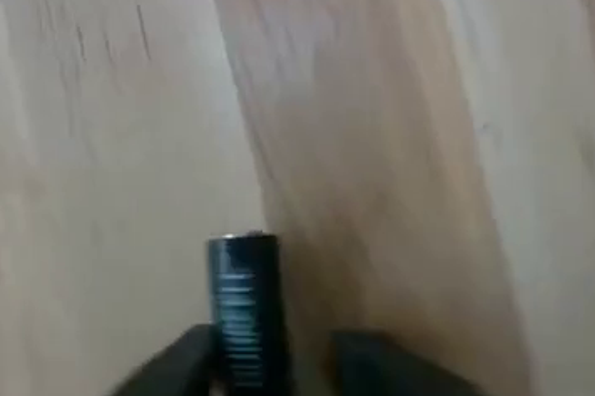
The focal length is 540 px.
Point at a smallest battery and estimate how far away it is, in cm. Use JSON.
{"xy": [244, 254], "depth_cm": 8.4}
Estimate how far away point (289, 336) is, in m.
0.090
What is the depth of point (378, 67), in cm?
8.9
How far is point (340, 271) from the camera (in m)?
0.092
